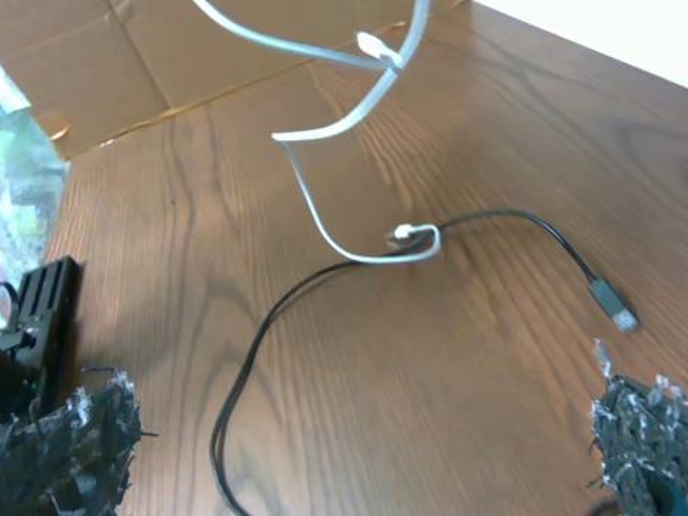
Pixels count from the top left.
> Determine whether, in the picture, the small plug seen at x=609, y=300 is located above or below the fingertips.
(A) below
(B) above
B
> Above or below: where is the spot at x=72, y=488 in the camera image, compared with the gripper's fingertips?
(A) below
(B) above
A
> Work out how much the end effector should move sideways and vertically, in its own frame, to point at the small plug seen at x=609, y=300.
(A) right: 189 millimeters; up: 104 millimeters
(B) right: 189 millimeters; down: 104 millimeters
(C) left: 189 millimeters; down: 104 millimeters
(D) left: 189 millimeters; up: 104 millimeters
B
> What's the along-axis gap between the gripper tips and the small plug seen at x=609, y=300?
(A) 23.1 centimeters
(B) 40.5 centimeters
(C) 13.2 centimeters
A
